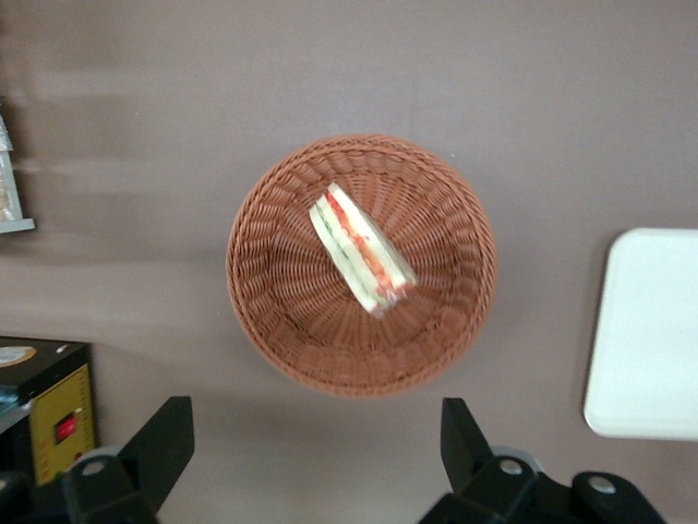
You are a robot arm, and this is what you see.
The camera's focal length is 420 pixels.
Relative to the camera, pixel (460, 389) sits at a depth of 543mm.
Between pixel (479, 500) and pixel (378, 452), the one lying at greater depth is pixel (378, 452).
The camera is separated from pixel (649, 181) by 480mm.
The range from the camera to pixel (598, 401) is 536mm.
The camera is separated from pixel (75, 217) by 516mm.
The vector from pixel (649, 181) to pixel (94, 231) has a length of 661mm.
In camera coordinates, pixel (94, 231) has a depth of 519mm.
